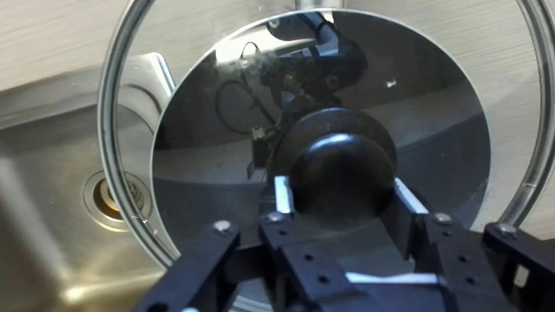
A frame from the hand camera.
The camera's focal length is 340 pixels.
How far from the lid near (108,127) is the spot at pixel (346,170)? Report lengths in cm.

13.7 centimetres

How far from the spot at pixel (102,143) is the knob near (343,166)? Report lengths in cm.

13.8 centimetres

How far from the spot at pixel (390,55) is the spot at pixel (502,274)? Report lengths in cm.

11.7 centimetres

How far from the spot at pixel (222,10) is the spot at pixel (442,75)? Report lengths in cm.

20.7 centimetres

